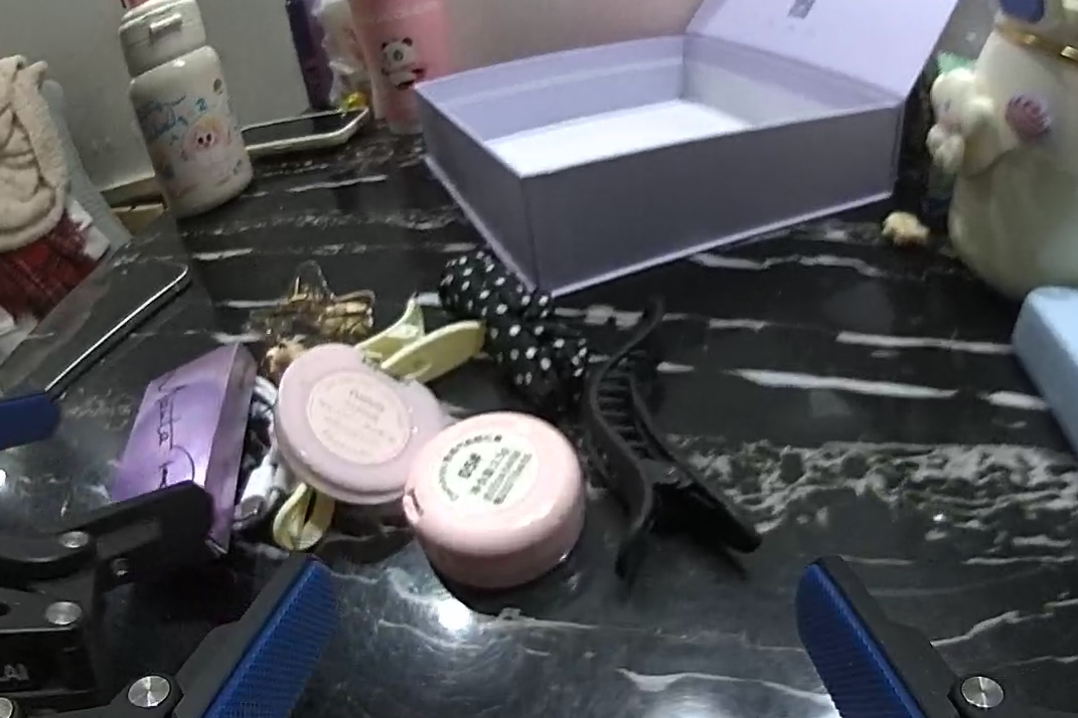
- If the photo were read like a map with north at the top, which of the cream kettle-shaped bottle at (178,88) or the pink compact at (491,502) would be further south?
- the pink compact
- If the camera rolled a half turn around its lens axis, which side of the image would the lilac gift box at (189,424) be on, right or left?
- right
- If you packed items into a bag while scanning the picture left to right, would the cream kettle-shaped bottle at (178,88) go in after the pink compact at (491,502)?
- no
- If the pink compact at (491,502) and the cream kettle-shaped bottle at (178,88) traded places, would the pink compact at (491,502) end up to the left or right of the cream kettle-shaped bottle at (178,88)?
- left
- Judging sizes from this photo as if everything were the same distance away, would you underestimate or overestimate the size of the cream kettle-shaped bottle at (178,88) relative to the pink compact at (491,502)?
- underestimate
- If a robot cleared objects in order of distance from the camera, farthest first, would the pink compact at (491,502) be cleared before the cream kettle-shaped bottle at (178,88)?
- no
